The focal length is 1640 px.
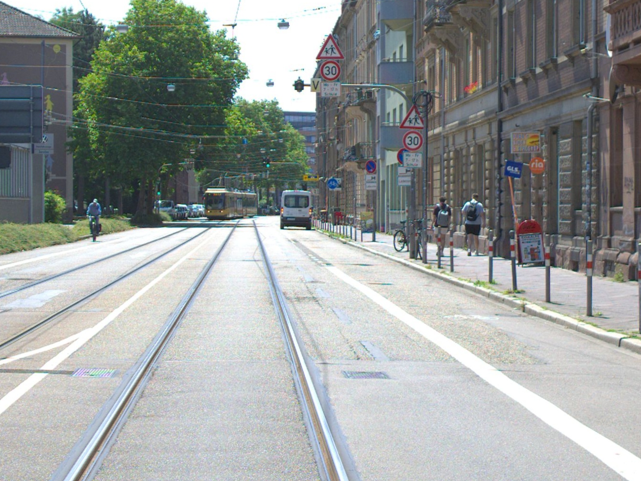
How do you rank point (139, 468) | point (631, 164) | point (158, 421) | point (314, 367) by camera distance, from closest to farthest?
1. point (139, 468)
2. point (158, 421)
3. point (314, 367)
4. point (631, 164)

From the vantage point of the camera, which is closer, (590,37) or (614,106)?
(614,106)

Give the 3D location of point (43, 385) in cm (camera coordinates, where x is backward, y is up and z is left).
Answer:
(-1367, -120, 231)

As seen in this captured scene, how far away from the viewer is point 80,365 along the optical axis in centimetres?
1513

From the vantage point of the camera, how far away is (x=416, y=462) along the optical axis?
9897mm

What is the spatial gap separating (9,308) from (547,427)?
43.6 ft

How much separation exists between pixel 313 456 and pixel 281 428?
1.18 metres

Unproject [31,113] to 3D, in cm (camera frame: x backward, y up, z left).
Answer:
(-7484, 577, 1323)

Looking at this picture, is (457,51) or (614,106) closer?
(614,106)

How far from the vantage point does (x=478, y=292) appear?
30179 mm

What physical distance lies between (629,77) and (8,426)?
1956 centimetres

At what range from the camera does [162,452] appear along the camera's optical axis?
10064mm

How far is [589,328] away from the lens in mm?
21226

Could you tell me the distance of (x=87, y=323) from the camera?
67.0 feet

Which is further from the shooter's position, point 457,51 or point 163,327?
point 457,51

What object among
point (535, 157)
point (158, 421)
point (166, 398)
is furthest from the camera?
point (535, 157)

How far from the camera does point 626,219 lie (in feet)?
108

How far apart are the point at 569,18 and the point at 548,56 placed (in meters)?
2.97

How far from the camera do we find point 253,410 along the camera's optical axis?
39.6 feet

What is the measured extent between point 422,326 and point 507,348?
292cm

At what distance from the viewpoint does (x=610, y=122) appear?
111 ft

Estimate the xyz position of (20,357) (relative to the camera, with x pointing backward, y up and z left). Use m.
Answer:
(-16.02, -1.14, 2.93)

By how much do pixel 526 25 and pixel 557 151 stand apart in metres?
6.98
